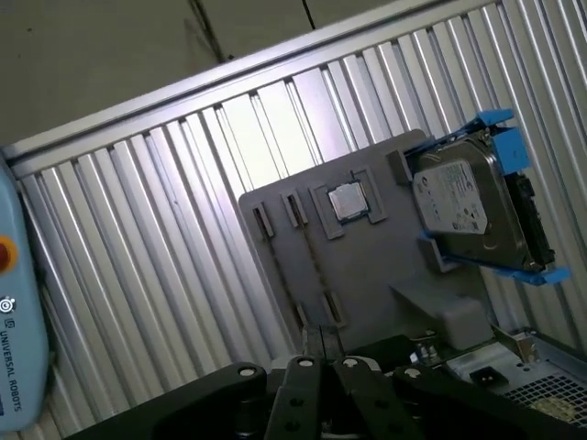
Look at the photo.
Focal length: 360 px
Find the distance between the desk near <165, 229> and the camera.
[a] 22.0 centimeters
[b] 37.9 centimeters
b
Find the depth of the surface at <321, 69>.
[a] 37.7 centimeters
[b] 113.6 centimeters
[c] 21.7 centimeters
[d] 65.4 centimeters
a
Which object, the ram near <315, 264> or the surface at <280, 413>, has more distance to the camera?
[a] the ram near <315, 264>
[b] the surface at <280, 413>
a
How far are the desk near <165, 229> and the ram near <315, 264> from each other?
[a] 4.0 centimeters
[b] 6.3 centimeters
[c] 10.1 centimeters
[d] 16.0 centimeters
d
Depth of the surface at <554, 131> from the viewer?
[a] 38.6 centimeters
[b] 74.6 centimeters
a
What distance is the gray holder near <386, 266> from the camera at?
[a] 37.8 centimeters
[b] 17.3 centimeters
a
